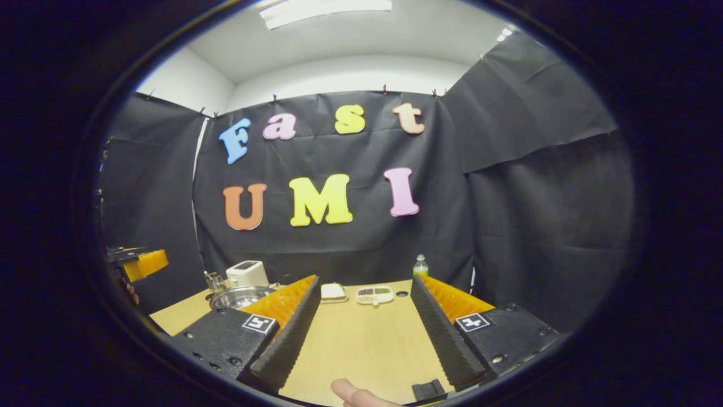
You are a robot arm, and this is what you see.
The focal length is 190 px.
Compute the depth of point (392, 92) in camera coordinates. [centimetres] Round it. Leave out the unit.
107
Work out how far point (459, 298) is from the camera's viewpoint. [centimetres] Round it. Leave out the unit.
9
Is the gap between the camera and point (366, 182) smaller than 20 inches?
no
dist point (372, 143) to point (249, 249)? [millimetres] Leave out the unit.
1041
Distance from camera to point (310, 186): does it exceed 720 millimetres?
yes
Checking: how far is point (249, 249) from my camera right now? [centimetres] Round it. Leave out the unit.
91
